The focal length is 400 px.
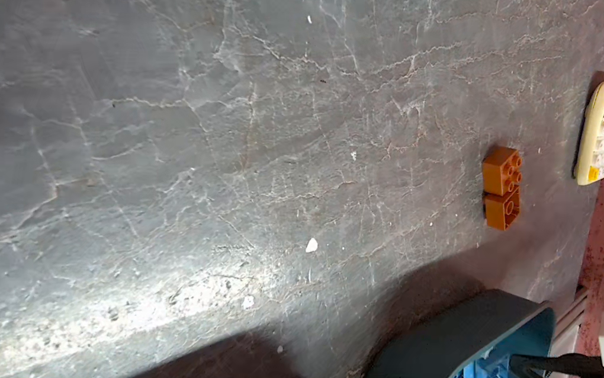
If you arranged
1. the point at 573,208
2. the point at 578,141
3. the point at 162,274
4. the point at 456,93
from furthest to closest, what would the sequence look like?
the point at 573,208 → the point at 578,141 → the point at 456,93 → the point at 162,274

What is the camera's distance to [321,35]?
0.719 feet

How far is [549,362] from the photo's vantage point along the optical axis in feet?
1.085

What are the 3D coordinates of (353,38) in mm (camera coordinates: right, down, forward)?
(31, -82, 233)

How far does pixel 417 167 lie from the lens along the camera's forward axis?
29.5cm

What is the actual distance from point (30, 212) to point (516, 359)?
0.384m

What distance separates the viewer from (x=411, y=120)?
0.280 metres

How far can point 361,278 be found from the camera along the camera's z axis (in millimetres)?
284

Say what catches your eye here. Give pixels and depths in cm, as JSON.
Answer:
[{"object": "cream calculator", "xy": [603, 131], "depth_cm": 47.6}]

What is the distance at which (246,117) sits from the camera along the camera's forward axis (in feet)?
0.672

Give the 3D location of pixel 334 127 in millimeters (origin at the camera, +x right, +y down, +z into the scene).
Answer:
(21, -34, 239)

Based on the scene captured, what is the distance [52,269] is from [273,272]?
104 millimetres

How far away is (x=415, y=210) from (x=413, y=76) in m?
0.096

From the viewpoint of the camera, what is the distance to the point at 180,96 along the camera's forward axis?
185 millimetres

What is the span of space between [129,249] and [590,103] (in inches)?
21.69

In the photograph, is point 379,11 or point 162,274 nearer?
point 162,274

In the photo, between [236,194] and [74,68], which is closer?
[74,68]

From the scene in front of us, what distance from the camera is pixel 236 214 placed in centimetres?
21.4
